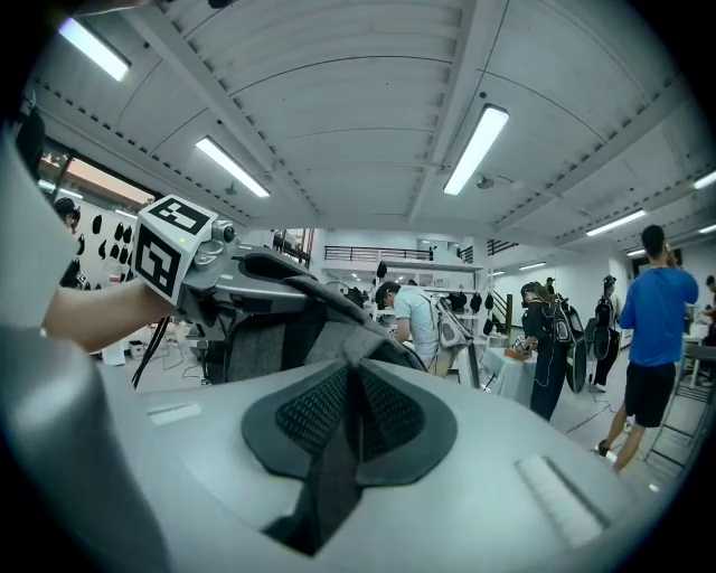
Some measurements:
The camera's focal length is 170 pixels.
[request] distance from camera to point (238, 166)? (Unit: feet)
[reply] 4.6
[request] Depth check: is point (323, 176) in front of point (289, 241) from the camera's point of view? Yes or no?
[reply] Yes
[request] Is the gap between the camera and point (498, 375) smaller than 8 ft? Yes or no?
[reply] Yes
[request] How far off is point (330, 124) from whoever took this picture? (Unit: feet)
[reply] 4.4
[request] If I'm looking through this camera, how far away is point (448, 265)? (Unit: feet)
[reply] 8.7
